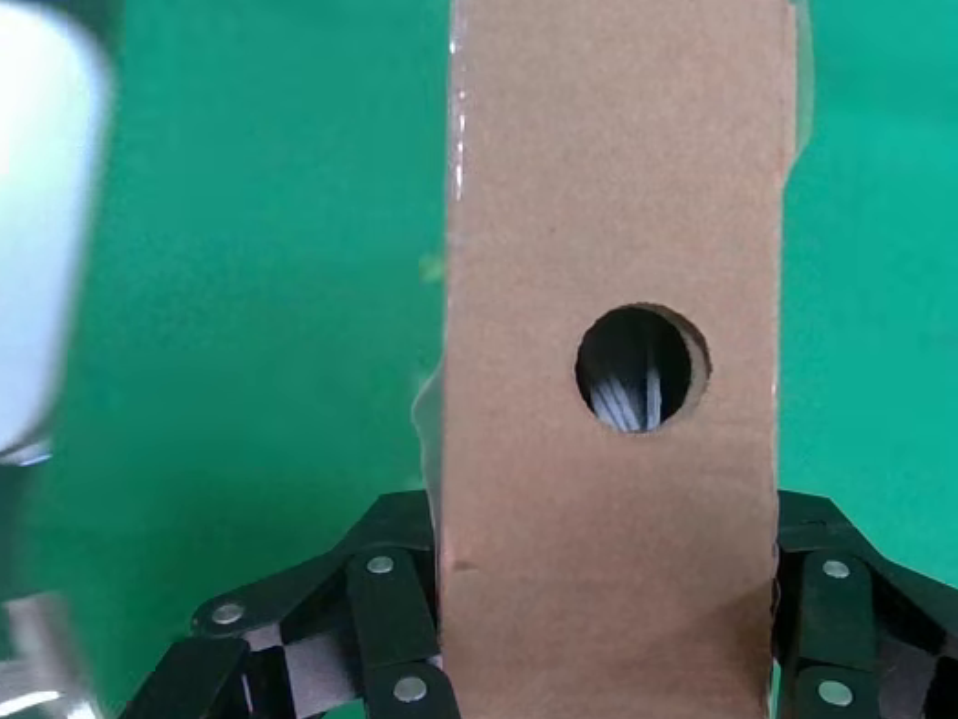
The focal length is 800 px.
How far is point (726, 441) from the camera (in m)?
0.117
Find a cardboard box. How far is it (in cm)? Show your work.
Pixel: (622, 149)
Opposite edges: (444, 403), (776, 413)
Apparent span = √((776 − 444)² + (413 − 403)²) = 332 px
Physical span ≈ 4.8 cm
Depth = focal length × physical span / apparent span = 800 × 4.8 / 332 = 11.6 cm
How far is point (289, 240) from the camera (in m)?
0.415
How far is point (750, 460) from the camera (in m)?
0.117
